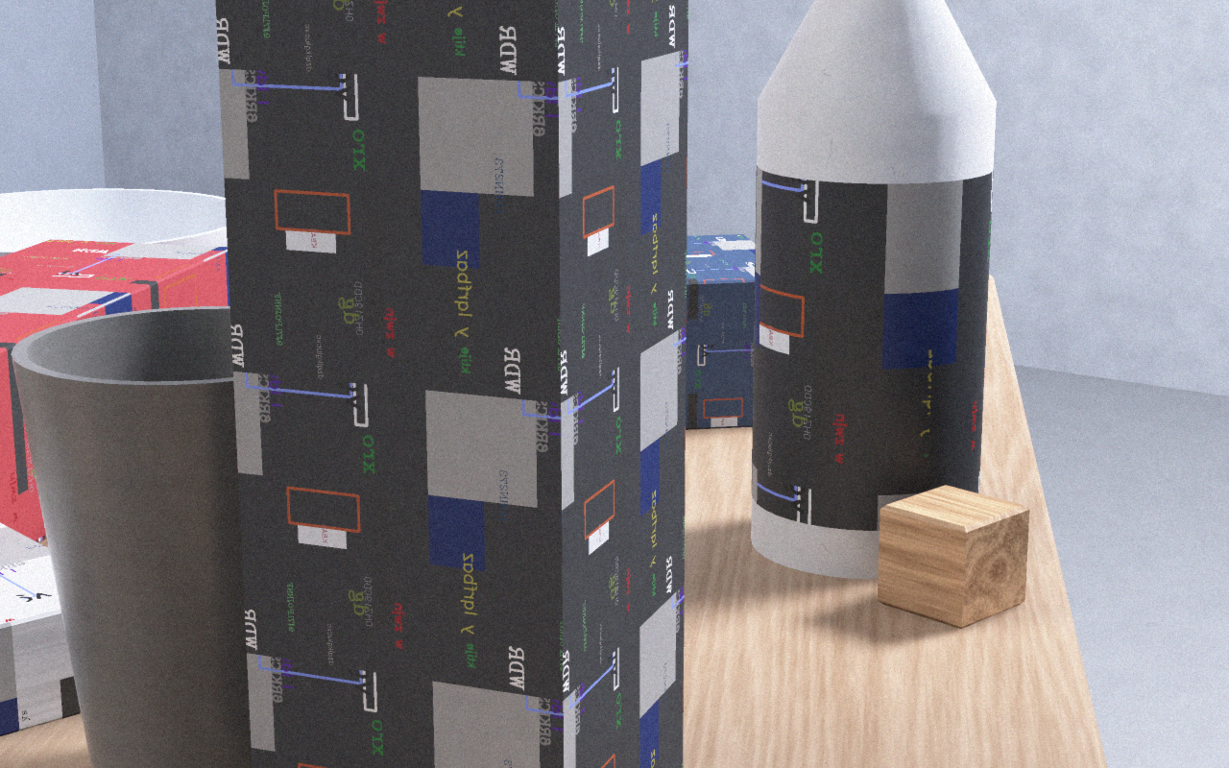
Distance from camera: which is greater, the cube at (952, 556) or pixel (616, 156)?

The cube at (952, 556)

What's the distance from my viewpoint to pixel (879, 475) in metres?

0.605 m

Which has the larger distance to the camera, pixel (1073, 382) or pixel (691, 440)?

Pixel (1073, 382)

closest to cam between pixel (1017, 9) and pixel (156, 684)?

Pixel (156, 684)

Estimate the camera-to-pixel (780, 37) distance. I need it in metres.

3.876 m

